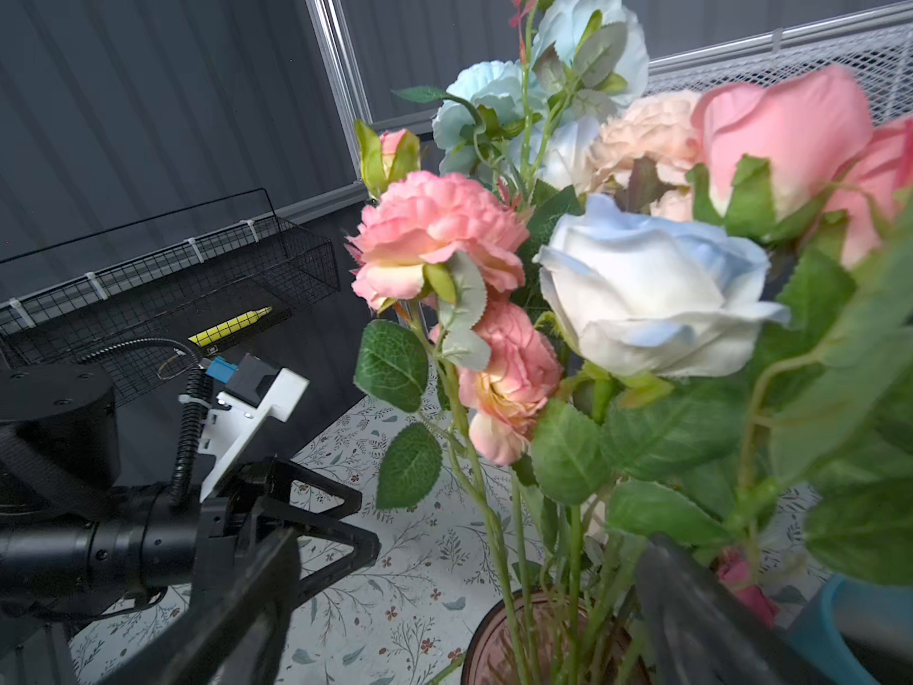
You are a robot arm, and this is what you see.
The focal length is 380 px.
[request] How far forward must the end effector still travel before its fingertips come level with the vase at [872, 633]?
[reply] 0.068 m
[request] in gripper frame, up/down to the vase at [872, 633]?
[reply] 0.158 m down
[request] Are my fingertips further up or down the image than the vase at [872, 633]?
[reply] up
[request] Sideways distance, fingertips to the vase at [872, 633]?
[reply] 0.233 m right
